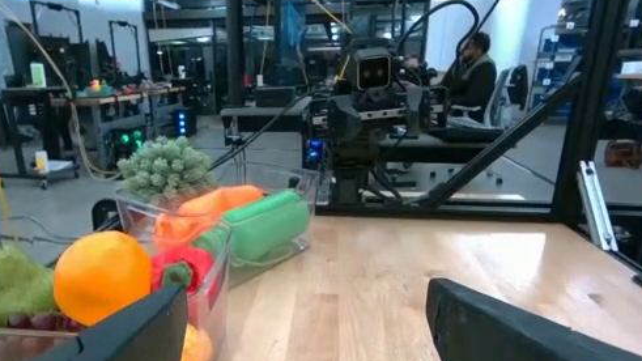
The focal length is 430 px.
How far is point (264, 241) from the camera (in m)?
0.54
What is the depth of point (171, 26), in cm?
533.6
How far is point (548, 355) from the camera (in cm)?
6.6
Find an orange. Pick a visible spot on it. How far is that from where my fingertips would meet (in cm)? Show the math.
Where the fingertips would meet: at (305, 294), depth ~ 11.0 cm
Orange: at (101, 272), depth ~ 30.6 cm
Ahead = object depth - fingertip depth = 30.6 - 11.0 = 19.6 cm
Right of the fingertips ~ -13.0 cm
Down from the fingertips ~ 1.9 cm
Straight-line distance = sqrt(ahead**2 + right**2 + down**2) = sqrt(19.6**2 + (-13.0)**2 + 1.9**2) = 23.6 cm
